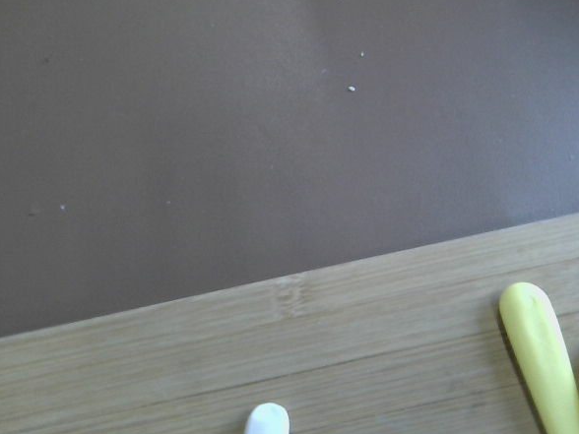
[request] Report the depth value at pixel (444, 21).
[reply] 10.3 inches
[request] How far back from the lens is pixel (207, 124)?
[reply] 9.9 inches
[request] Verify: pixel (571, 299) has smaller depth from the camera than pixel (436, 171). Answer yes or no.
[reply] yes
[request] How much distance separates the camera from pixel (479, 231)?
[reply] 8.8 inches
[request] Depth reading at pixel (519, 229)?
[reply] 8.1 inches
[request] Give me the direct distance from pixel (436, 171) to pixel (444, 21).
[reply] 3.8 inches
